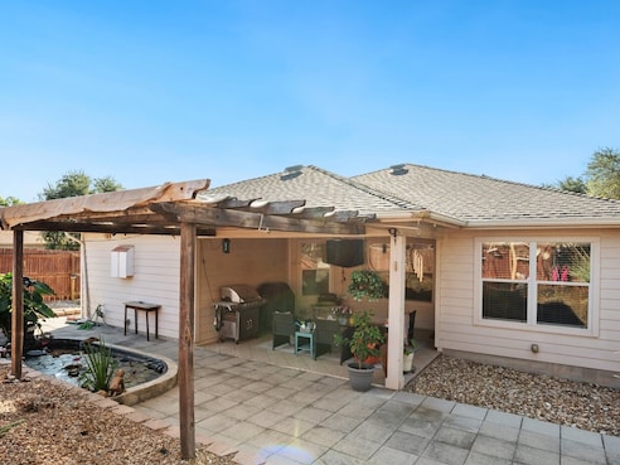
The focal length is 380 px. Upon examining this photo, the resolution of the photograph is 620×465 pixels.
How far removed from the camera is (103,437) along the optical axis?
3.63 m

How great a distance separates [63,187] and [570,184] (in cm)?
3536

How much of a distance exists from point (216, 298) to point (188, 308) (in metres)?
5.09

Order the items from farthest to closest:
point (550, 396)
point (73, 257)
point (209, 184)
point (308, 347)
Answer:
point (73, 257), point (308, 347), point (550, 396), point (209, 184)

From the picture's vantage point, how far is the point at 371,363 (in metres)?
5.75

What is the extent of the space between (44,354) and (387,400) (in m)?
6.62

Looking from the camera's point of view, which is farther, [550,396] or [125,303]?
[125,303]

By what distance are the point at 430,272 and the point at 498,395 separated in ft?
13.2

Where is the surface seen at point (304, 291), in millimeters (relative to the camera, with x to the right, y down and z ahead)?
(-150, 1643, 10334)

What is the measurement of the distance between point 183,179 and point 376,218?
3087mm

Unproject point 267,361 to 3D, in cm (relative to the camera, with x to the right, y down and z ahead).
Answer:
(-79, 244, 707)

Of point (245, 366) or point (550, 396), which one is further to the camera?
point (245, 366)

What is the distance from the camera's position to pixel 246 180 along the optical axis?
1094cm

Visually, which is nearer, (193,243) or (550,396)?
(193,243)

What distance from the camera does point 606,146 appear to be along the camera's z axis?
2297 centimetres

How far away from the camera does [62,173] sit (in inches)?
966

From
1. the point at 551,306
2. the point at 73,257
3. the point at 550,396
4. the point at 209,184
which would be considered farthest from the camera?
the point at 73,257

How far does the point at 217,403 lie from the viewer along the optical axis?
5070mm

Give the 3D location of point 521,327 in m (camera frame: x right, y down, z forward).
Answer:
(3.80, 1.70, 6.63)

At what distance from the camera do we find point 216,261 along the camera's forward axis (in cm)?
864

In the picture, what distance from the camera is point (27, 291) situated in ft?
23.5

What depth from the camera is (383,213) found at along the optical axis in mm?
5439

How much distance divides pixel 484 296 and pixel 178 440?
5.71 m
